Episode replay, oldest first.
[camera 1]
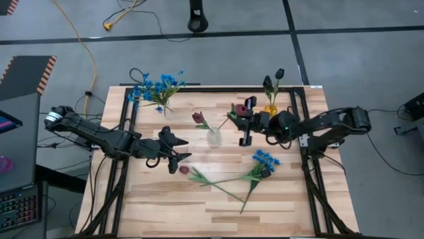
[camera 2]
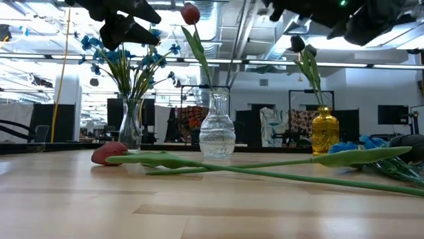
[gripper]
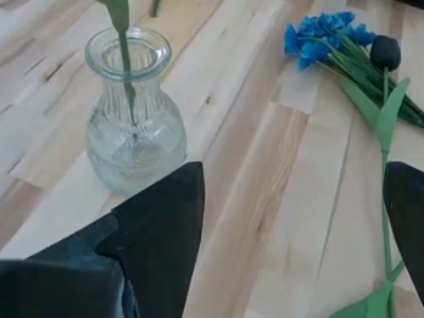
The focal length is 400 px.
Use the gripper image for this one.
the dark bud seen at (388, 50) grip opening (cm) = 3
